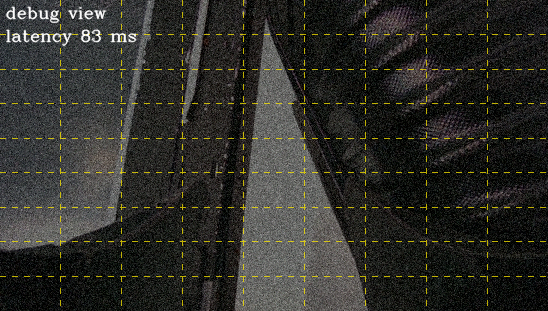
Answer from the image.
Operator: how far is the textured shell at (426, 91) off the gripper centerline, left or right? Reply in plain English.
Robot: Looks like 53 mm to the right.
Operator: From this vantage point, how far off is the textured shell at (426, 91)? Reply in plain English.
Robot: 94 mm.
